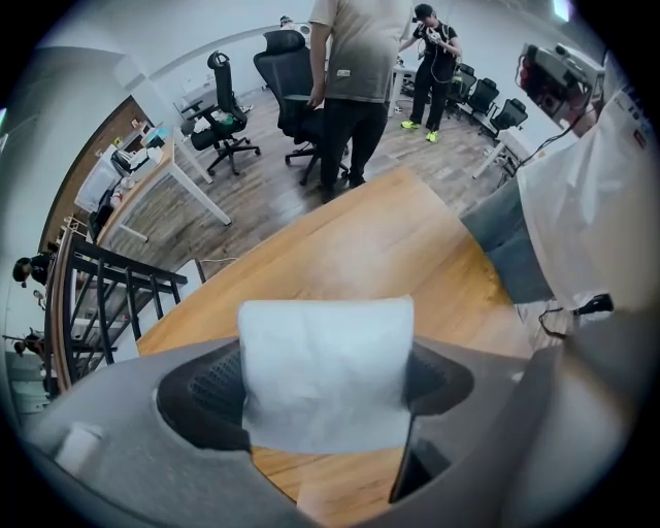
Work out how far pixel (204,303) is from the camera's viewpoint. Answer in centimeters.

I'd estimate 30.2 cm.

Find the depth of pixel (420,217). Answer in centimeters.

Approximately 35.3 cm.

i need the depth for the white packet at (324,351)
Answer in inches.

Somewhere near 2.6 in.

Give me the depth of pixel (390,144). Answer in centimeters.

It's 155.3 cm away.

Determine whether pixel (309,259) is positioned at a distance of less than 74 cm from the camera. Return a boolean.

True

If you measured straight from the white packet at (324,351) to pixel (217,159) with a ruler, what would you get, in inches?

That's roughly 84.9 in.

